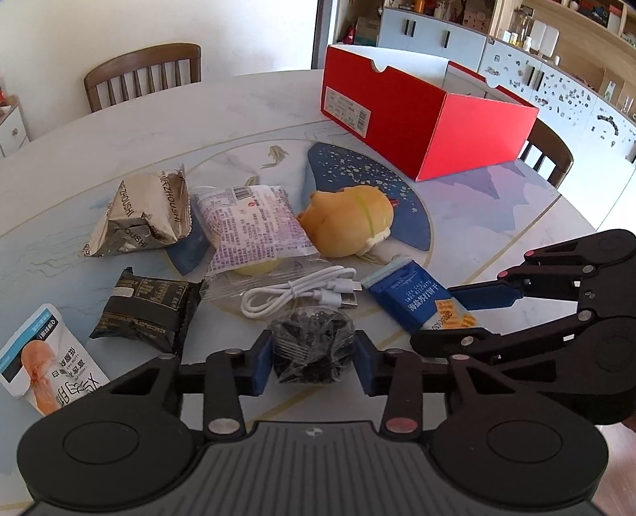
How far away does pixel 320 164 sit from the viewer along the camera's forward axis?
0.313 meters

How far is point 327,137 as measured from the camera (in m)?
0.359

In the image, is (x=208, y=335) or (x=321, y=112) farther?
(x=321, y=112)

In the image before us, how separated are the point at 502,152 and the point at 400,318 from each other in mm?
345

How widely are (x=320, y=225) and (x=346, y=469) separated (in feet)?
0.545

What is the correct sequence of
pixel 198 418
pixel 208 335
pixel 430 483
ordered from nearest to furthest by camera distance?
1. pixel 430 483
2. pixel 198 418
3. pixel 208 335

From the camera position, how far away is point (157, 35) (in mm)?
752

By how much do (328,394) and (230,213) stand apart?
12.3cm

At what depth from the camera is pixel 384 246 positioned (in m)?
0.240

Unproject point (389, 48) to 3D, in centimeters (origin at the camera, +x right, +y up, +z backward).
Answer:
(60.5, 177.0, -205.0)

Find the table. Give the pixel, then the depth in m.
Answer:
[498,222], 0.287 m

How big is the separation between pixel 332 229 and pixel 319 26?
320.8 centimetres

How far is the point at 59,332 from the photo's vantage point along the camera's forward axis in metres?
0.146

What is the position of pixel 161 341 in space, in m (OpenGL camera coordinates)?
(-0.084, -0.045, -0.143)

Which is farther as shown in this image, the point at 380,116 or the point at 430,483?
the point at 380,116

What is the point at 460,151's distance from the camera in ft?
1.011

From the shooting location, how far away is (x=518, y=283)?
163 millimetres

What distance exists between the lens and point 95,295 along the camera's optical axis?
178 millimetres
